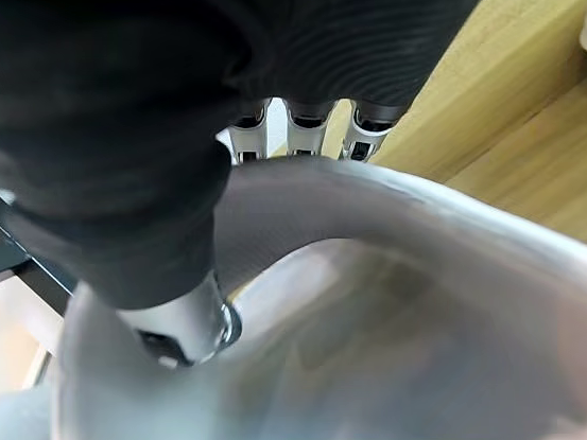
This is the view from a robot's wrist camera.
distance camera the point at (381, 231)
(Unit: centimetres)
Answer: approx. 11.9 cm
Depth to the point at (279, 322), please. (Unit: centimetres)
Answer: approx. 13.4 cm
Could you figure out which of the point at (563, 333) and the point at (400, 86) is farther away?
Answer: the point at (563, 333)
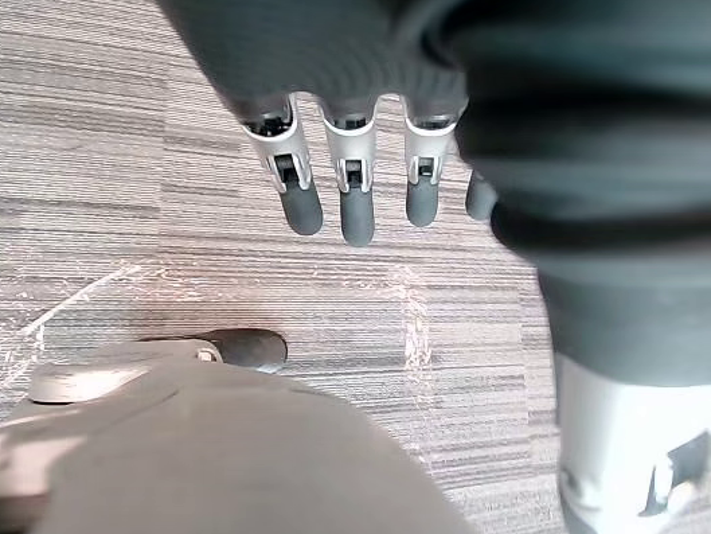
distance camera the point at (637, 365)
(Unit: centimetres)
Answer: approx. 6.4 cm
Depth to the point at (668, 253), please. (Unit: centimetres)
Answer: approx. 5.5 cm
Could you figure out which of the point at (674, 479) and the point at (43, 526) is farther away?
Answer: the point at (43, 526)
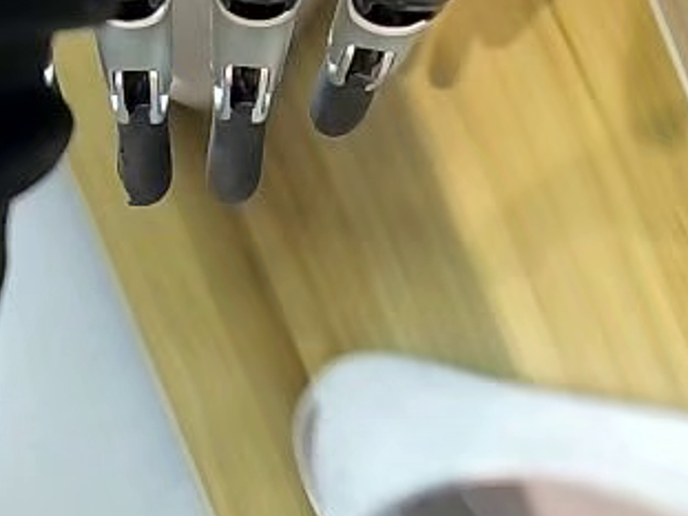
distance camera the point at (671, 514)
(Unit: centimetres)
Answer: approx. 17.8 cm
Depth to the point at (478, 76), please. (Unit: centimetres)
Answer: approx. 18.9 cm
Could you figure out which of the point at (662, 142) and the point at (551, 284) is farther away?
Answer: the point at (551, 284)
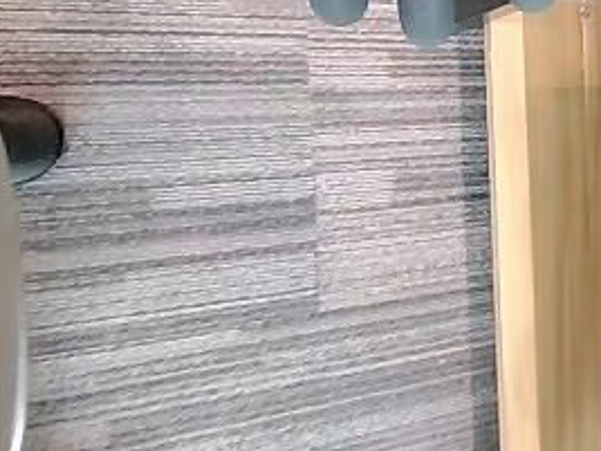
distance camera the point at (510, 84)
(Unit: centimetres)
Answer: approx. 49.1 cm
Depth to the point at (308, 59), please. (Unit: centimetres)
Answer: approx. 55.7 cm
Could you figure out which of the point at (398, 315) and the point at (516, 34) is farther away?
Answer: the point at (398, 315)
